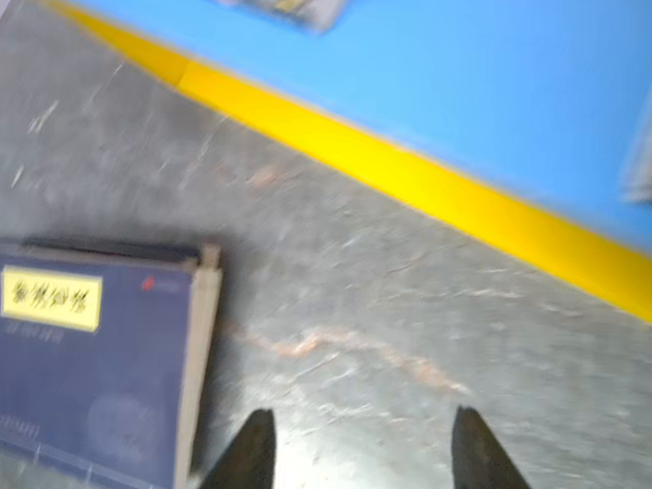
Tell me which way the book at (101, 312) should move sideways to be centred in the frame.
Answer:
right
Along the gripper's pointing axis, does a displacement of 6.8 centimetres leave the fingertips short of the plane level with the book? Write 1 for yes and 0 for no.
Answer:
1
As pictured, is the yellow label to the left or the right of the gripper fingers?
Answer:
left
